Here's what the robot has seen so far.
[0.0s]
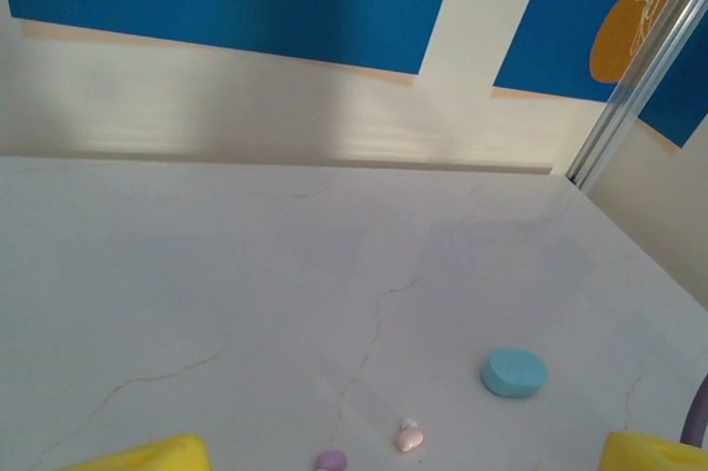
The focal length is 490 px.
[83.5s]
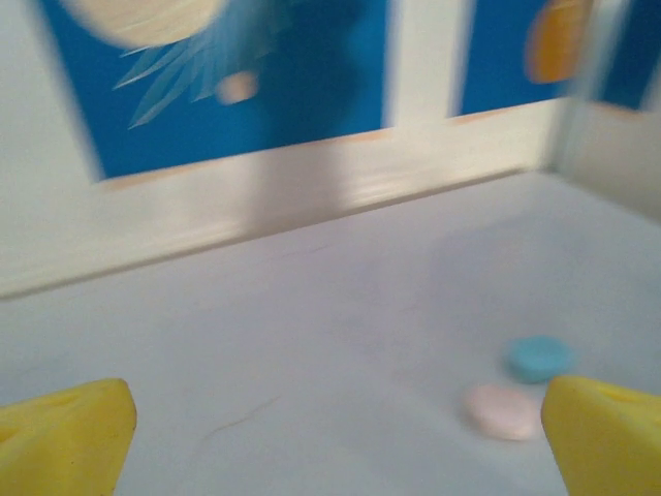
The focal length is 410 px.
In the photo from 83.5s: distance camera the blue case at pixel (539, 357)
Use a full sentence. The estimated depth of the blue case at pixel (539, 357) from the camera is 39.0 centimeters.
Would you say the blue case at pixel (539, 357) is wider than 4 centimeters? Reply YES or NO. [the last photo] YES.
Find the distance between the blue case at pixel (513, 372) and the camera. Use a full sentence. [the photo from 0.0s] As far as I can tell, the blue case at pixel (513, 372) is 43.2 centimeters from the camera.
